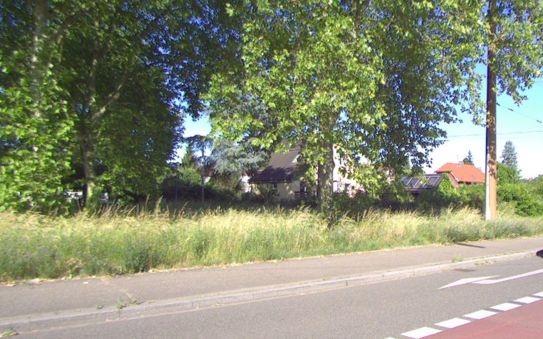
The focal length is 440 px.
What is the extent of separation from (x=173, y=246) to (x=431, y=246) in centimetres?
759

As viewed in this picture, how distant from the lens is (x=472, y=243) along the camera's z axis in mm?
13578

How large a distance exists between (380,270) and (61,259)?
603 centimetres

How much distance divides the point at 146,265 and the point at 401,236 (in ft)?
25.0

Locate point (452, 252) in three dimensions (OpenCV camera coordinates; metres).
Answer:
(5.00, 2.19, 11.66)

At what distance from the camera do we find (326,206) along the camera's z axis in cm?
1574

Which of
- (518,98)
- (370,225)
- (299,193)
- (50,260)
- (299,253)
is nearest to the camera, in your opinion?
(50,260)

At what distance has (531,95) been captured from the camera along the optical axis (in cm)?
1538

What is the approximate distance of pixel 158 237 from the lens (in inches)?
358

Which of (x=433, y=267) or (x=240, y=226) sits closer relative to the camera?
(x=433, y=267)

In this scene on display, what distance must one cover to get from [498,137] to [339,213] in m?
8.36

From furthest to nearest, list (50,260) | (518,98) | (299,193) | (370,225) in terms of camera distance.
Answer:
(299,193), (518,98), (370,225), (50,260)

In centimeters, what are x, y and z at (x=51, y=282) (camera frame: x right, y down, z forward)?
(-356, 179, 761)

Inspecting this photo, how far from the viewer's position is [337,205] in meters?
15.6

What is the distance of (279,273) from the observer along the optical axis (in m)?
8.43

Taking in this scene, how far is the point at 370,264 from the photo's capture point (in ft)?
31.5

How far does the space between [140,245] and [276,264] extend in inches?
109

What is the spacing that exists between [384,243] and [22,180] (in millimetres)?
10076

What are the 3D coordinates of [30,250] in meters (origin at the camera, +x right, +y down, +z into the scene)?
(-4.24, 1.40, 8.34)

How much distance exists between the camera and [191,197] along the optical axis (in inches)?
1917

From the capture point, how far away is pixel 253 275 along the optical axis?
8245 millimetres

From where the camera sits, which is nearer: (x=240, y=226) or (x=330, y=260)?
(x=330, y=260)

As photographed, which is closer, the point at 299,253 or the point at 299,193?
the point at 299,253
